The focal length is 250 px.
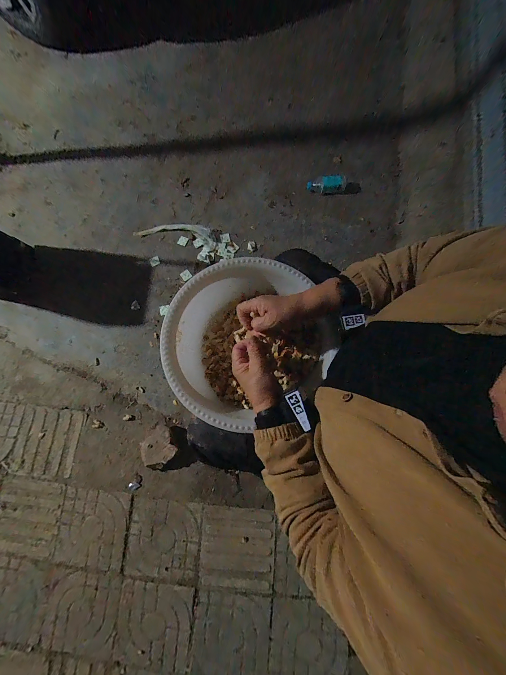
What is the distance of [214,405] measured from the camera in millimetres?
463

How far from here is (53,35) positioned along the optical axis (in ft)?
3.754

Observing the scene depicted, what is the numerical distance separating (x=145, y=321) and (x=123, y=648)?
3.418 feet

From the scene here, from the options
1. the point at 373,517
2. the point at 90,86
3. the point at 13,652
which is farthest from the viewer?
the point at 90,86

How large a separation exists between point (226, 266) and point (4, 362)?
103.0 centimetres

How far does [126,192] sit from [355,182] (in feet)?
3.263

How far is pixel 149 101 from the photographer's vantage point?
3.811 ft

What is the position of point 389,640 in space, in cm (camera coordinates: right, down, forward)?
(9.6, 21.2, 17.2)

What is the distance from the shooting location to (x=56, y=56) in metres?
1.178

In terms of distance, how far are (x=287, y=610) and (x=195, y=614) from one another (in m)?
0.288

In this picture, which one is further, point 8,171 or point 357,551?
point 8,171

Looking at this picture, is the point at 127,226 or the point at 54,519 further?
the point at 127,226

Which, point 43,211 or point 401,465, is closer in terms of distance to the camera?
point 401,465

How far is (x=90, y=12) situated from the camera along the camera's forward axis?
98.4 cm

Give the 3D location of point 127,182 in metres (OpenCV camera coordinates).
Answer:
(-0.552, -0.684, 1.079)

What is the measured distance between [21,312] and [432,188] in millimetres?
1711

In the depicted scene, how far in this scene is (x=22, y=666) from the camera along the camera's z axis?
2.429ft

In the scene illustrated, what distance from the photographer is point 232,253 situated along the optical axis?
1.034 metres

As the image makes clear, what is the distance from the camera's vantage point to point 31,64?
1196mm

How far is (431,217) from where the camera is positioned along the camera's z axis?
1.012 m

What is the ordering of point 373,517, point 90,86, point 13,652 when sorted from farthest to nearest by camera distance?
point 90,86, point 13,652, point 373,517

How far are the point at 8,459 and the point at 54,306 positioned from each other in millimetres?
582

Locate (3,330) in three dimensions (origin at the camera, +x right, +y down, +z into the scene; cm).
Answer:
(-100.3, -2.8, 98.5)
